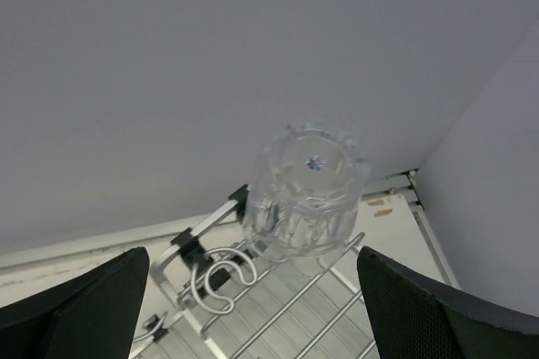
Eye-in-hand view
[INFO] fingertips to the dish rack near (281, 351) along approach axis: 7.2 centimetres.
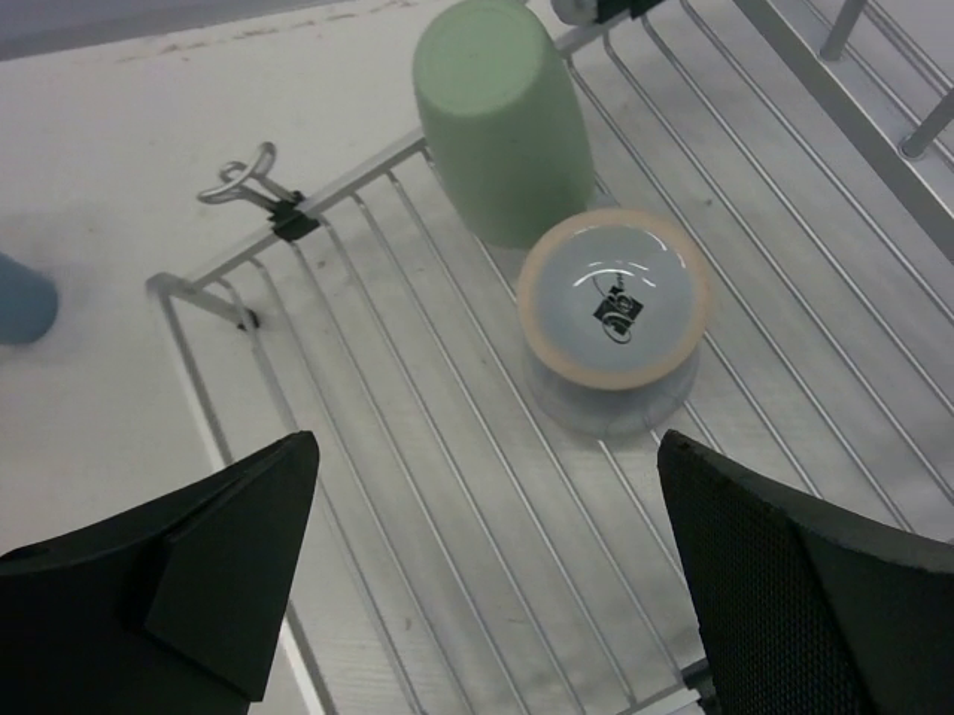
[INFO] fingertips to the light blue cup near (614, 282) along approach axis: 7.6 centimetres.
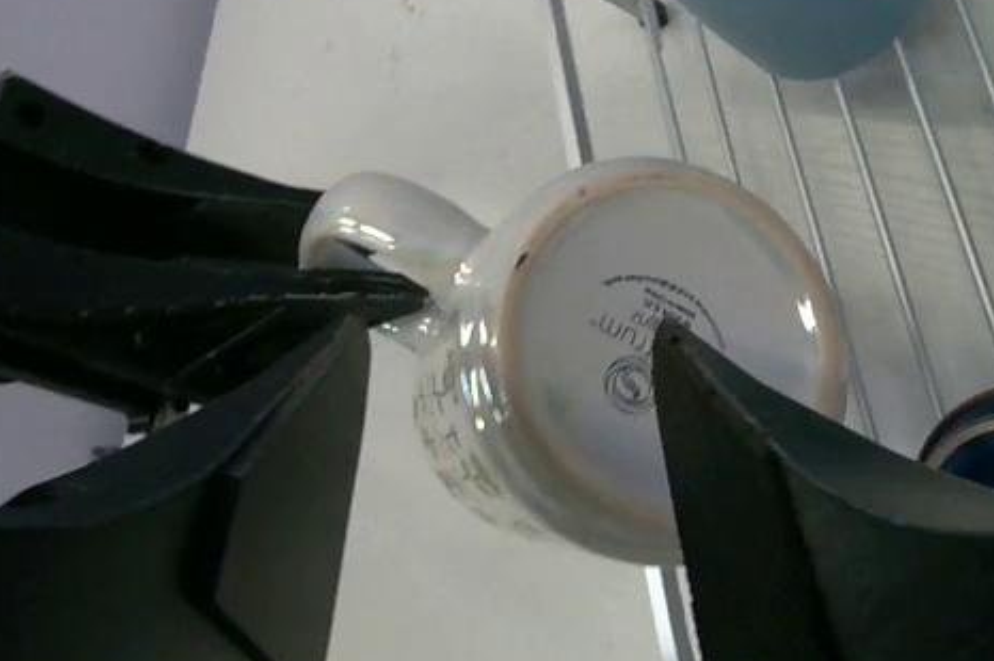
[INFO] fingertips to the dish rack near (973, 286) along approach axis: 9.7 centimetres.
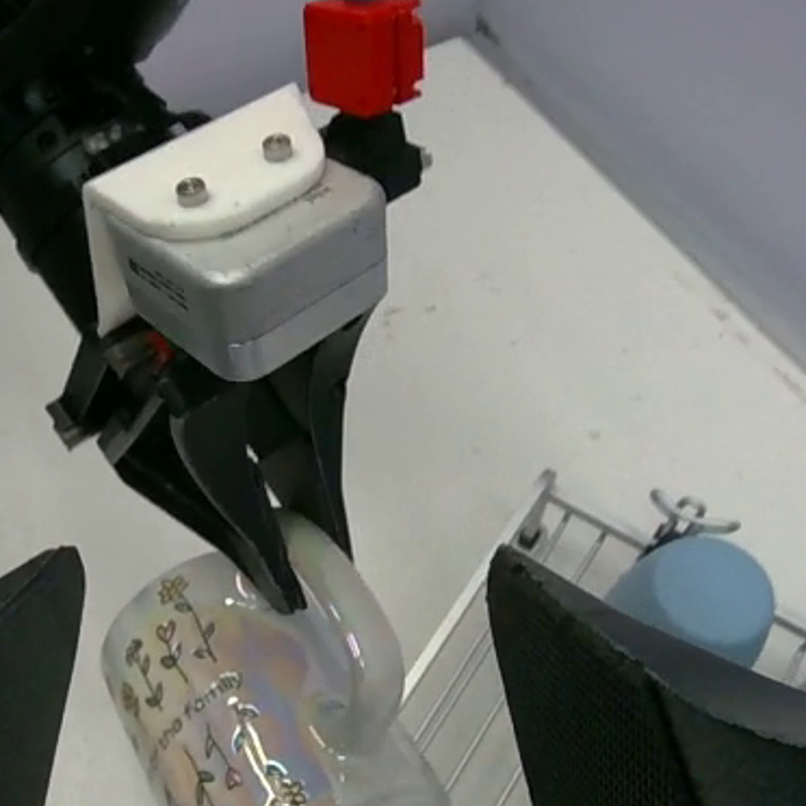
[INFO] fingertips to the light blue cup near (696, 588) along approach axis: 11.0 centimetres.
